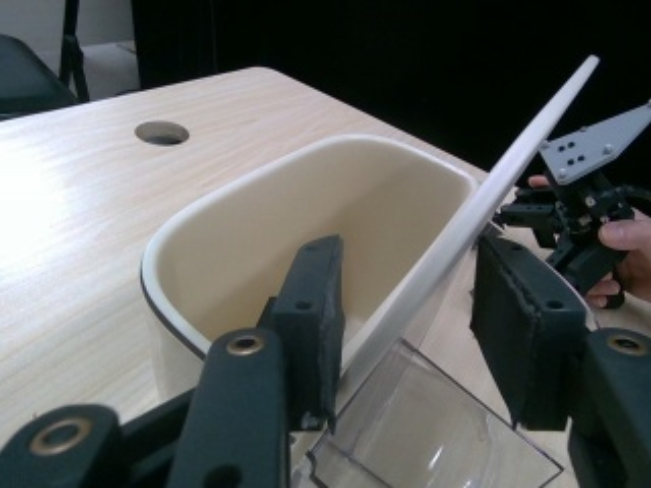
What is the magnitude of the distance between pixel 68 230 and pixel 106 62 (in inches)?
64.31

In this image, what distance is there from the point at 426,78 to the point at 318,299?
3.035 ft

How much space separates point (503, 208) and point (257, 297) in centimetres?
25.7

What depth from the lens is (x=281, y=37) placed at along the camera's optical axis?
3.690 feet

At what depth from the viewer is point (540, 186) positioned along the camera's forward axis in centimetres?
36.0

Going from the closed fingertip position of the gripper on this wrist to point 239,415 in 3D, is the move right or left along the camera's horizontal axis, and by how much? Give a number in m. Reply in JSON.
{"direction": "left", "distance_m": 0.031}

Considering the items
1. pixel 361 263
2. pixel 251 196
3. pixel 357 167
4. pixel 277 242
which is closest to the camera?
pixel 251 196

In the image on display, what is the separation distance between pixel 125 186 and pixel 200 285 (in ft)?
0.829

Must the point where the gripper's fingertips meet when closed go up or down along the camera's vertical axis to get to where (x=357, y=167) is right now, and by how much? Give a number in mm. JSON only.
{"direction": "up", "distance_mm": 47}

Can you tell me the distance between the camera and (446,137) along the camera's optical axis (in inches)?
36.66

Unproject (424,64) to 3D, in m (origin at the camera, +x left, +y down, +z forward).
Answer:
(-0.205, -0.373, 0.898)

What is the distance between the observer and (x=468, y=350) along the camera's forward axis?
31.4 centimetres

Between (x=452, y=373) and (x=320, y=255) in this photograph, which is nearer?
(x=320, y=255)

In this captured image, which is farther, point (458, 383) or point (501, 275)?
point (458, 383)

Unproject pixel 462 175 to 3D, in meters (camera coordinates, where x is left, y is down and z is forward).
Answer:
(-0.069, -0.034, 0.215)

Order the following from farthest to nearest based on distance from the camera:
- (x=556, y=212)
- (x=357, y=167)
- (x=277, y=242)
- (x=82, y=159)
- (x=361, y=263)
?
(x=82, y=159) > (x=556, y=212) > (x=361, y=263) > (x=357, y=167) > (x=277, y=242)

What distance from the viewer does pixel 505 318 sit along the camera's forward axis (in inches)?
3.37

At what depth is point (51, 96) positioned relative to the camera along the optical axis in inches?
37.24

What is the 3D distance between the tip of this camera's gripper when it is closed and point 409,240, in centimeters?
12.7

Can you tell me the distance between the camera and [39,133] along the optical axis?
0.415 meters

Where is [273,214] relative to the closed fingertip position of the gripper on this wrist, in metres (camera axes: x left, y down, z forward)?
(0.042, -0.020, 0.083)

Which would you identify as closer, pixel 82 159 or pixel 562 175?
pixel 562 175

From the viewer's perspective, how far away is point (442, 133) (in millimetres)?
933

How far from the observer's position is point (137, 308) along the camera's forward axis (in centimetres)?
29.0

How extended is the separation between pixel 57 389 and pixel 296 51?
103.5 centimetres

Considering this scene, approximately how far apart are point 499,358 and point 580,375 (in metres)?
0.020

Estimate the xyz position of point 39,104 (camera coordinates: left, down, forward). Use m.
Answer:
(0.568, -0.279, 0.934)
